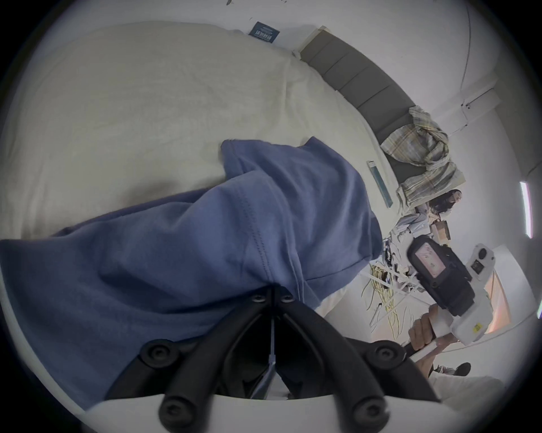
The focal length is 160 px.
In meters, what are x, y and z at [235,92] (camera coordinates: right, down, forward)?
(-0.057, -0.195, 0.199)

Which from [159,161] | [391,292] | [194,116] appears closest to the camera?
[159,161]

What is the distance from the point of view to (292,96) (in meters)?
0.291

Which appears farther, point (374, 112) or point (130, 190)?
point (374, 112)

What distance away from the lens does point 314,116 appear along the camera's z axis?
31.4 centimetres

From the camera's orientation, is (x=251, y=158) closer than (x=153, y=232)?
No

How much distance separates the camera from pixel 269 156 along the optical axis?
0.160 meters

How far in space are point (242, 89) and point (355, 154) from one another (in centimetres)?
32.7

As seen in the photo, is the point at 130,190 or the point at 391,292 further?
the point at 391,292

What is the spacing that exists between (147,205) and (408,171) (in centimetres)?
78.1

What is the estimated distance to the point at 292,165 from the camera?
0.558 feet

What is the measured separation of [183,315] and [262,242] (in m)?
0.081

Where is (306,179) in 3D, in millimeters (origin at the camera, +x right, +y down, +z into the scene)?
(38, -40, 168)

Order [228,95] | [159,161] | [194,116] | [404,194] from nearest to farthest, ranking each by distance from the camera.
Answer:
[159,161]
[194,116]
[228,95]
[404,194]

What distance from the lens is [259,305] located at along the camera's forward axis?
0.081m

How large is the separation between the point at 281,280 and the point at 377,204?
0.383m

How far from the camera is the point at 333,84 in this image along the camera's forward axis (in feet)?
2.049

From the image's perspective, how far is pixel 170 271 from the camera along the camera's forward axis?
0.275 ft

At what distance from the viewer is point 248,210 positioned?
10.3 centimetres

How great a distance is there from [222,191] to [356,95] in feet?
2.817

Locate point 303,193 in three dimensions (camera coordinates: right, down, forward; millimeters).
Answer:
(32, -23, 155)

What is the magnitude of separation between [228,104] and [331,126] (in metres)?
0.280

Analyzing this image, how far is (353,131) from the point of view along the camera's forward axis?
1.481 ft
